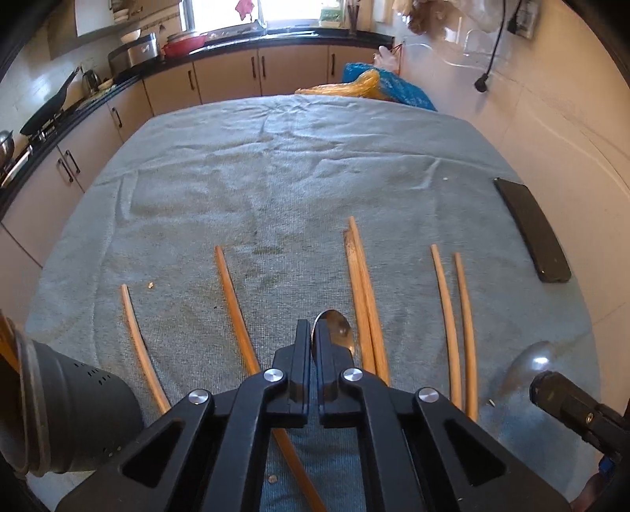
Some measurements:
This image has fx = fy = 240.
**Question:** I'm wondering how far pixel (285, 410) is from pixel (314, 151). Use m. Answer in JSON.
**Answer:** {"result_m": 0.266}

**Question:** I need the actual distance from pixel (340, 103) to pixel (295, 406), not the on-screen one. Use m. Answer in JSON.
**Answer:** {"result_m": 0.441}

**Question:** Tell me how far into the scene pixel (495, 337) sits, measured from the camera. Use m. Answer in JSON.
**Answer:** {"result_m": 0.146}

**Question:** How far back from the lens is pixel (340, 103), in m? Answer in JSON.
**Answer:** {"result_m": 0.357}

